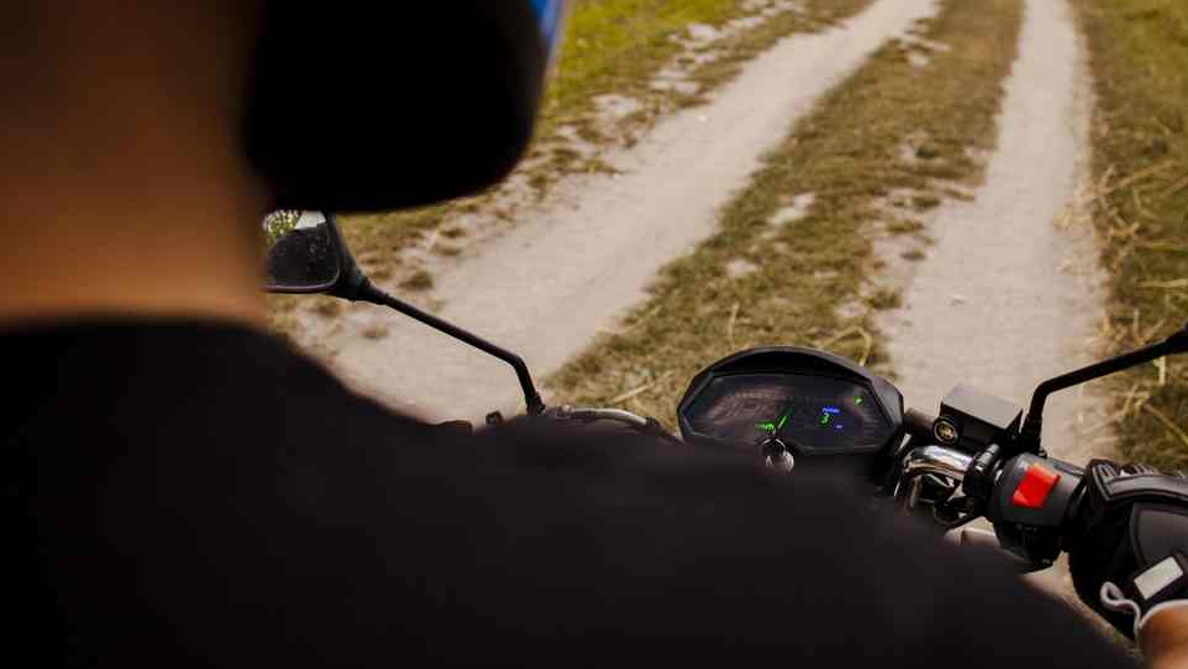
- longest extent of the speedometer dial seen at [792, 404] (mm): 151
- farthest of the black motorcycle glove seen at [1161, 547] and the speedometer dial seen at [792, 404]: speedometer dial
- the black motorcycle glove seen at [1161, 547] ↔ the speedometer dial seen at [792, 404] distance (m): 0.259
